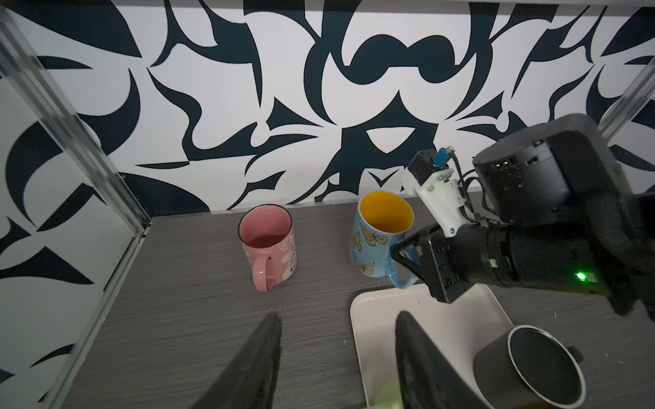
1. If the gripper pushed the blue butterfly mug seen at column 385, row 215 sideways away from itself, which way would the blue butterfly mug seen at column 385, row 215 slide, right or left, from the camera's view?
right
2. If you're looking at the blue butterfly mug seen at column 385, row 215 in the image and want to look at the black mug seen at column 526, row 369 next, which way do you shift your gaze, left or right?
right
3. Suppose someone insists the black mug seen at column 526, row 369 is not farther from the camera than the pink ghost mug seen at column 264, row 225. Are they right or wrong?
right
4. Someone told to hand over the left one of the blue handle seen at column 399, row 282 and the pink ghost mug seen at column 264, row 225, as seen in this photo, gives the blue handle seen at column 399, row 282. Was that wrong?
yes
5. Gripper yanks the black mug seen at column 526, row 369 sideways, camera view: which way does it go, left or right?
left
